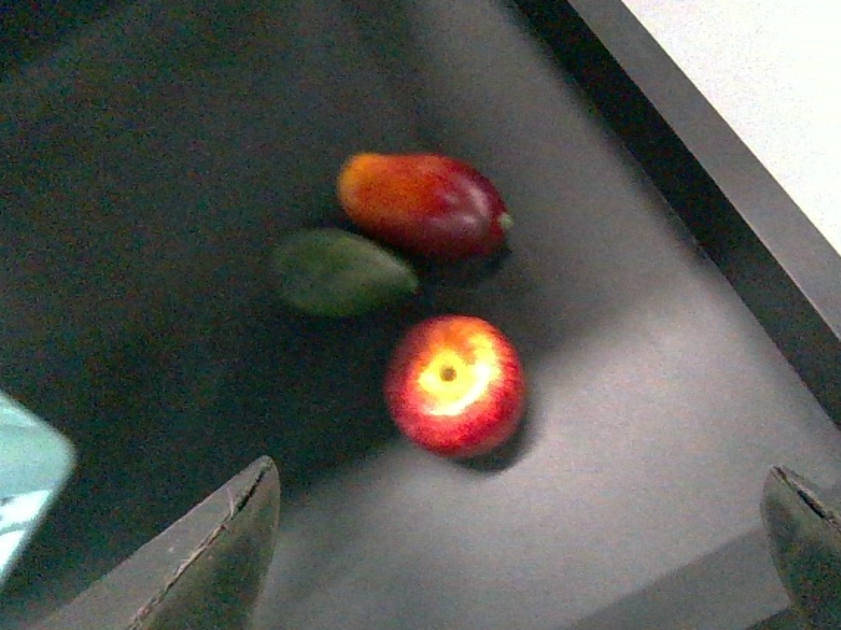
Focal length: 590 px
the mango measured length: 10.8 centimetres.
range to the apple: 30.9 centimetres.
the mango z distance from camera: 35.1 centimetres.
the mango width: 6.6 centimetres.
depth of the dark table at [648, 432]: 33.4 centimetres.
